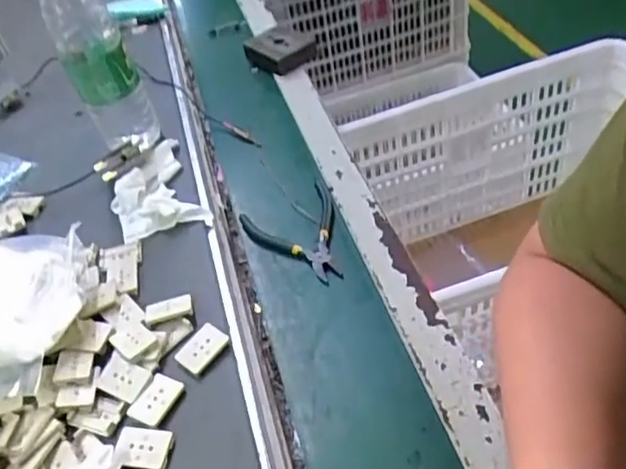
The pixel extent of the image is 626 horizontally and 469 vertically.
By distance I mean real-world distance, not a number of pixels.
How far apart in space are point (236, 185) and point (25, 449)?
1.052 ft

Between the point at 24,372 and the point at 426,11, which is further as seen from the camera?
the point at 426,11

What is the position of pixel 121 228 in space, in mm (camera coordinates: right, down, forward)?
(-186, -6, 589)

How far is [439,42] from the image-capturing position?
1810 mm

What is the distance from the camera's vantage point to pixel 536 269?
361 millimetres

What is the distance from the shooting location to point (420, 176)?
1.047 meters

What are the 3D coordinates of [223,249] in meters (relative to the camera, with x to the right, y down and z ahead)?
(-0.086, 0.014, 0.586)

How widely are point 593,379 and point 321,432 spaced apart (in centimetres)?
21.6

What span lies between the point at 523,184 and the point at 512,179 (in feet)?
0.099

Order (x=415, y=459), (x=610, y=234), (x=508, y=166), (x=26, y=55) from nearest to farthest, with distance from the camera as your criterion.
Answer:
(x=610, y=234) < (x=415, y=459) < (x=26, y=55) < (x=508, y=166)

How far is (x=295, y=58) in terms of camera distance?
86.7cm

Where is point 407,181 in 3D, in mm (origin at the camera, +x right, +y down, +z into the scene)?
(160, -90, 1035)

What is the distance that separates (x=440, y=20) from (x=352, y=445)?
5.253 ft

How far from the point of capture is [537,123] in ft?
3.505

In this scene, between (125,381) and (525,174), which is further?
(525,174)

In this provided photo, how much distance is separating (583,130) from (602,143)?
85.3cm

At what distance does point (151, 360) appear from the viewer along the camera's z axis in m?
0.458

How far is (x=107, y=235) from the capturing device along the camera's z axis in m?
0.596

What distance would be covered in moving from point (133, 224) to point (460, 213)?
0.703 m

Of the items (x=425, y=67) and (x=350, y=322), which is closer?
(x=350, y=322)

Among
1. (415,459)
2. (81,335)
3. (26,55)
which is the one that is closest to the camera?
(415,459)

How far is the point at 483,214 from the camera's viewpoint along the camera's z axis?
1145 millimetres

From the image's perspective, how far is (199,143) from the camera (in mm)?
701
